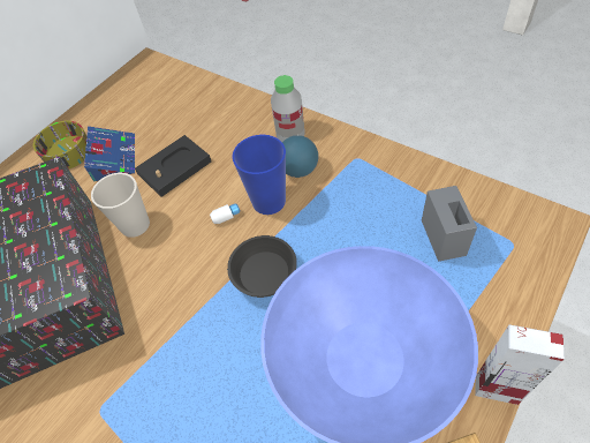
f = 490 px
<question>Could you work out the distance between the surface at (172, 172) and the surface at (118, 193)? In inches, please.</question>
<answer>3.9 inches</answer>
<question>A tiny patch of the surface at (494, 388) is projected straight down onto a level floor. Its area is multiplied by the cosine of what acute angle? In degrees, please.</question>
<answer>90 degrees</answer>
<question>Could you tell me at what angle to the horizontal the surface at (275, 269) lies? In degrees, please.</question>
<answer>0 degrees</answer>
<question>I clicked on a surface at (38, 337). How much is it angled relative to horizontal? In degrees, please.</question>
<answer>90 degrees</answer>
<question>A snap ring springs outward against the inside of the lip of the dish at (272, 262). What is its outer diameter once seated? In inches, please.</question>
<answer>3.5 inches</answer>
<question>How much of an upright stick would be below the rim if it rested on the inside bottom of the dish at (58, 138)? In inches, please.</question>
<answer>1.3 inches</answer>
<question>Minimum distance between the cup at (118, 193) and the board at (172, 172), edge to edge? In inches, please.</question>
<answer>1.5 inches</answer>
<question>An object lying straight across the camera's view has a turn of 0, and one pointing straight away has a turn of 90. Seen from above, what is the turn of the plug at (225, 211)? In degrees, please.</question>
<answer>25 degrees</answer>
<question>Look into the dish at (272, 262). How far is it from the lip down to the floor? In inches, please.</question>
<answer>0.9 inches</answer>
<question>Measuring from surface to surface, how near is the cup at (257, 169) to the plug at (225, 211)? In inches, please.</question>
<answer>0.8 inches</answer>
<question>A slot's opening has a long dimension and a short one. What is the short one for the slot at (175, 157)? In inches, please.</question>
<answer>1.2 inches</answer>
